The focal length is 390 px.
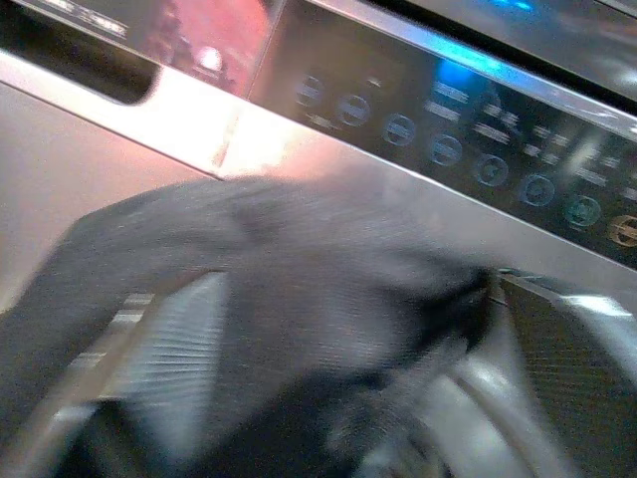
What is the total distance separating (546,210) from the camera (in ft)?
0.617

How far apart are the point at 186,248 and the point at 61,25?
135mm

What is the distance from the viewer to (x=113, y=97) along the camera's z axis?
7.88 inches

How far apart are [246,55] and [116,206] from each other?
0.102 meters

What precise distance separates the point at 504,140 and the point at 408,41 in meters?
0.065

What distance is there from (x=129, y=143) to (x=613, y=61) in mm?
235

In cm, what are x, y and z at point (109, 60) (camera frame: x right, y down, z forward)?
(-10.7, -9.5, 20.1)

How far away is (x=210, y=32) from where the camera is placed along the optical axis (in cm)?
19.5

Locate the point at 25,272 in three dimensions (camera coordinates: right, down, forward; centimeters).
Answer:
(-16.6, 1.7, 22.0)

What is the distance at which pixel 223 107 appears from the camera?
195 millimetres

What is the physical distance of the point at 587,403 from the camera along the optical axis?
0.257 feet

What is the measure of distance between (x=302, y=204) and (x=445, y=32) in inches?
4.15

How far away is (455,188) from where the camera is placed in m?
0.191

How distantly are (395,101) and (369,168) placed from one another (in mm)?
34

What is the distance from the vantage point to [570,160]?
0.602ft

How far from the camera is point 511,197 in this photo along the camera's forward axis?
0.189m

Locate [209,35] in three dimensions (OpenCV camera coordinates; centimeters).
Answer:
(-5.3, -10.4, 19.5)

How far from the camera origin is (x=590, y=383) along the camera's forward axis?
0.078 metres
